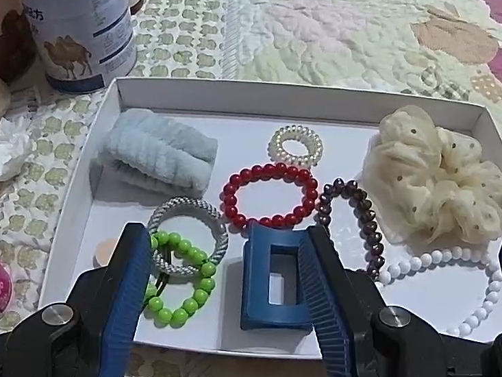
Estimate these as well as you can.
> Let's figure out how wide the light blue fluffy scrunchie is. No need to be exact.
0.05 m
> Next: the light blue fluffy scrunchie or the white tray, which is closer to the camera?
the light blue fluffy scrunchie
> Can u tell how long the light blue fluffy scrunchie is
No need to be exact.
0.08 m
